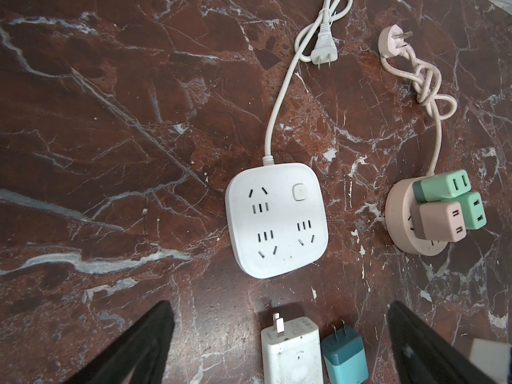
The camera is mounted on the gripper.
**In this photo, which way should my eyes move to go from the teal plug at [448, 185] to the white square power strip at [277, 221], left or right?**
left

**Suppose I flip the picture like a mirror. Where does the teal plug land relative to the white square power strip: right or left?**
left

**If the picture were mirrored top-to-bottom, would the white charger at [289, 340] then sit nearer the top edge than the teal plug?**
yes

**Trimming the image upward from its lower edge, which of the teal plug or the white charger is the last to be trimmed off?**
the teal plug

